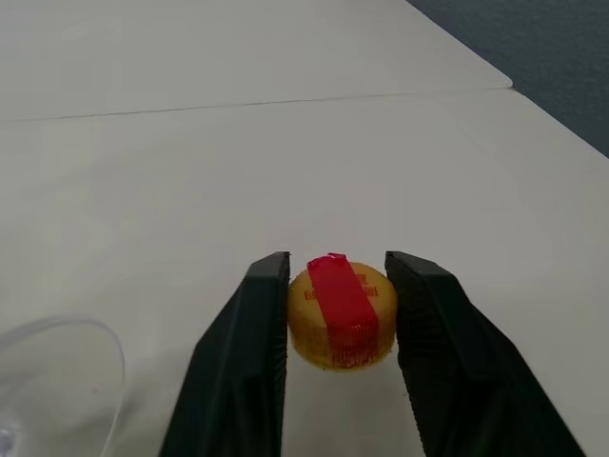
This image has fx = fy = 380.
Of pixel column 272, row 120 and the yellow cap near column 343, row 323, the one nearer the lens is the yellow cap near column 343, row 323.
